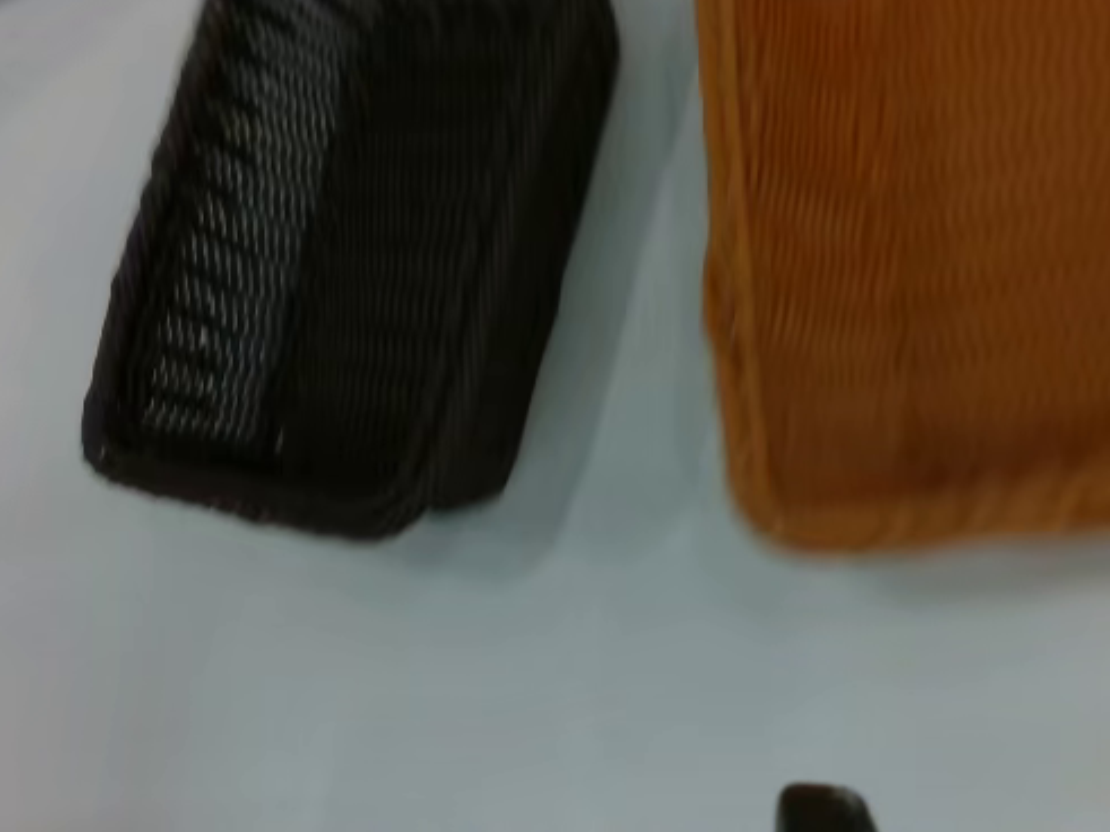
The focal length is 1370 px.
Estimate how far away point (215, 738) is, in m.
0.655
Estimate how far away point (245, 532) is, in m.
0.673
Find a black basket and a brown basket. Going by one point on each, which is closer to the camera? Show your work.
Black basket: pixel (356, 247), depth ≈ 66.9 cm
Brown basket: pixel (1011, 224), depth ≈ 50.3 cm
Depths: 50.3 < 66.9
Closer: brown basket
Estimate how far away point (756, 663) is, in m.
0.525
